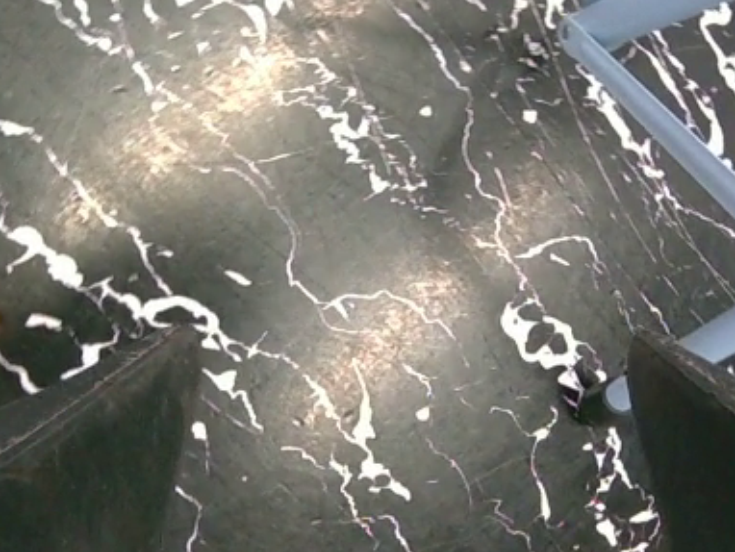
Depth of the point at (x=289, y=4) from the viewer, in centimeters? 29.4
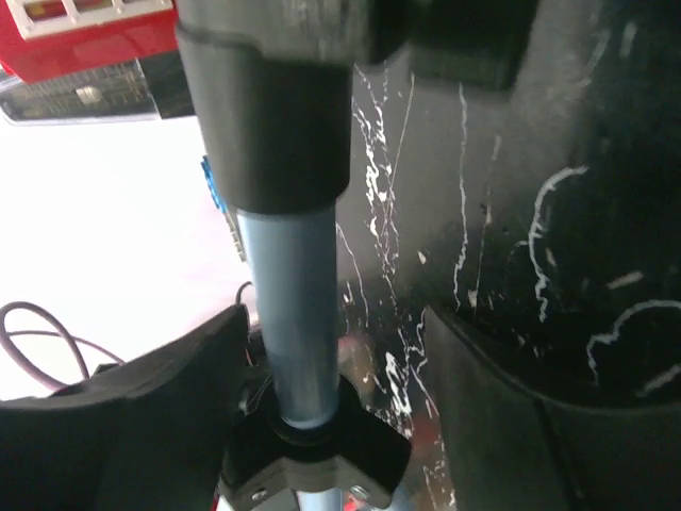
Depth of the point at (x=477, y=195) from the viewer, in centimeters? 10.2
